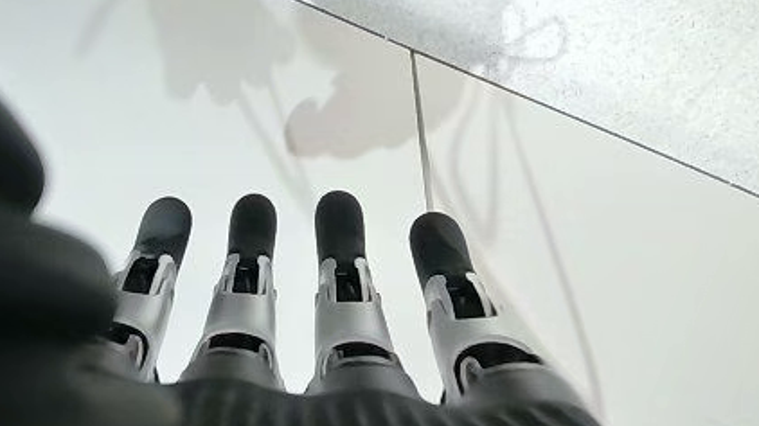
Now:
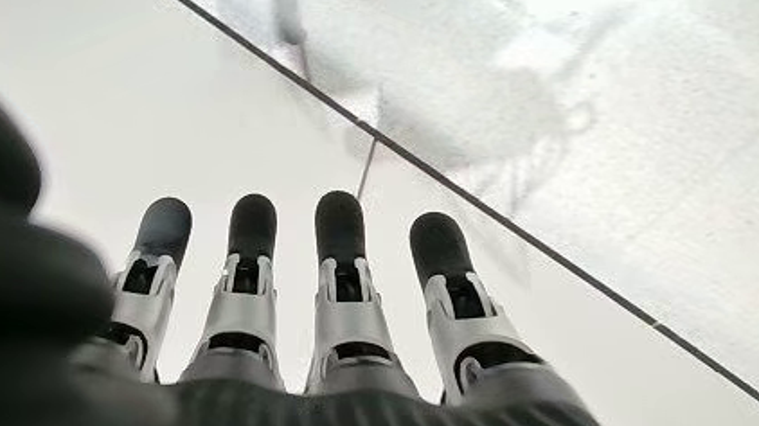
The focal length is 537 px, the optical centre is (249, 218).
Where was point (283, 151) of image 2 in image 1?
[329, 78]
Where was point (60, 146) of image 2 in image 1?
[115, 109]
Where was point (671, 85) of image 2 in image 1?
out of view
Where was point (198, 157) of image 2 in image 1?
[251, 97]
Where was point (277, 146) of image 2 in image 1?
[322, 74]
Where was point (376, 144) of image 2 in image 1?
[414, 56]
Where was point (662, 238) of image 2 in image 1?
[726, 94]
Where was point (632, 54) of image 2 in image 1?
out of view
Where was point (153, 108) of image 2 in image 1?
[190, 57]
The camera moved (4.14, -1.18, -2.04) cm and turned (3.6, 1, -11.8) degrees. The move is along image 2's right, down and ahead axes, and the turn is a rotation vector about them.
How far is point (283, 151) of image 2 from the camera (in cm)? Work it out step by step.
In image 1: (329, 78)
Lens distortion: small
Without the rotation = (329, 78) rotated by (-3.6, -1, 11.8) degrees = (342, 132)
Disparity in x = 342 - 283 = 59 px
Pixels from centre = 342 - 249 = 93 px
Depth = (focal length × move right - pixels from centre × move ahead) / disparity = (537 × 4.14 - 93 × (-2.04)) / 59 = (2223.18 - (-189.72)) / 59 = 2412.9 / 59 = 40.9 cm
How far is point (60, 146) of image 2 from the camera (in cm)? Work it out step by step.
In image 1: (115, 109)
Lens distortion: small
Without the rotation = (115, 109) rotated by (-3.6, -1, 11.8) degrees = (128, 117)
Disparity in x = 128 - 60 = 68 px
Pixels from centre = 128 - 249 = -121 px
Depth = (focal length × move right - pixels from centre × move ahead) / disparity = (537 × 4.14 - (-121) × (-2.04)) / 68 = (2223.18 - 246.84) / 68 = 1976.34 / 68 = 29.1 cm
